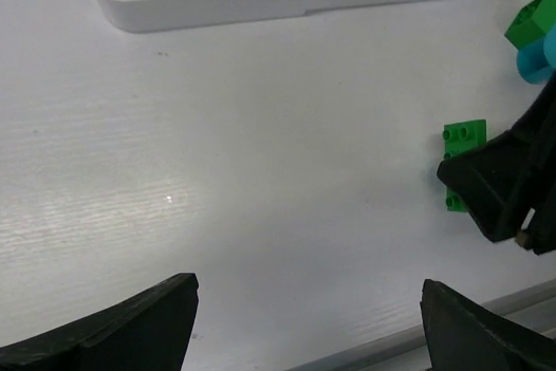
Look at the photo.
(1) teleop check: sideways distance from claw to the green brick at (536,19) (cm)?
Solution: right by 17.2
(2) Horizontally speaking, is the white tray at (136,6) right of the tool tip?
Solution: no
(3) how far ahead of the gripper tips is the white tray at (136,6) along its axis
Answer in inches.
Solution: 7.0
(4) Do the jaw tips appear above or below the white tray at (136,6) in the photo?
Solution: below
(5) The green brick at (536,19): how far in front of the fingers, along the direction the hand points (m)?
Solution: 0.261
